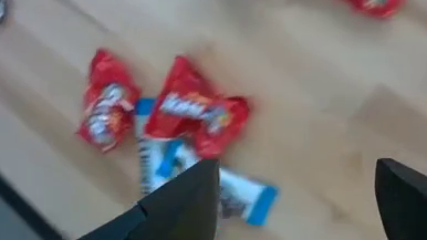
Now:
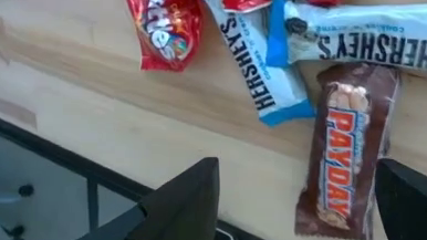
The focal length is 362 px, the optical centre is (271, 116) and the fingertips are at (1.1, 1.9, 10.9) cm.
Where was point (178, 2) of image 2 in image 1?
[118, 112]
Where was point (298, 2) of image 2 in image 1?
[187, 147]
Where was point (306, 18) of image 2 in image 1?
[187, 160]
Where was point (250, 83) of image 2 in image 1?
[142, 179]
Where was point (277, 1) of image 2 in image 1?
[176, 141]
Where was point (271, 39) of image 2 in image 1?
[165, 161]
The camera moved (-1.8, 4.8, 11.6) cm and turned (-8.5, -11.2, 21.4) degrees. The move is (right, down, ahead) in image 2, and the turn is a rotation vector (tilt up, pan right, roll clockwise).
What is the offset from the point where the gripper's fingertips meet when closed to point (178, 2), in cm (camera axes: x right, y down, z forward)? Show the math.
Same point in image 1: (118, 112)
Lens distortion: small
With the camera's turn undone = (118, 112) rotated by (8.5, 11.2, -21.4) degrees = (193, 101)
Disparity in y = 101 - 2 = 99 px
Pixels from centre = 101 - 116 = -15 px
Depth = (focal length · move down - pixels from centre · move ahead) / disparity = (362 · 4.8 - (-15) · 11.6) / 99 = (1737.6 - (-174)) / 99 = 1911.6 / 99 = 19.3 cm
Right of the camera = (x - centre x) · depth / focal length = (178 - 271) · 19.3 / 362 = -5.0 cm
Down from the camera = (y - centre y) · depth / focal length = (2 - 116) · 19.3 / 362 = -6.1 cm
Offset = (right, down, depth) - fingertips = (-5.0, -6.1, 19.3) - (1.1, 1.9, 10.9) = (-6.1, -8.0, 8.4) cm
Would the fingertips close on that exact spot? no
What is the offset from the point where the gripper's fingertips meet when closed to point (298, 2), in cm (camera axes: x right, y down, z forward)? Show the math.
Same point in image 1: (187, 147)
Lens distortion: small
With the camera's turn undone = (187, 147) rotated by (8.5, 11.2, -21.4) degrees = (265, 109)
Disparity in y = 109 - 2 = 107 px
Pixels from centre = 109 - 116 = -7 px
Depth = (focal length · move down - pixels from centre · move ahead) / disparity = (362 · 4.8 - (-7) · 11.6) / 107 = (1737.6 - (-81.2)) / 107 = 1818.8 / 107 = 17.0 cm
Right of the camera = (x - centre x) · depth / focal length = (298 - 271) · 17.0 / 362 = 1.3 cm
Down from the camera = (y - centre y) · depth / focal length = (2 - 116) · 17.0 / 362 = -5.4 cm
Offset = (right, down, depth) - fingertips = (1.3, -5.4, 17.0) - (1.1, 1.9, 10.9) = (0.2, -7.3, 6.1) cm
Would the fingertips close on that exact spot? no
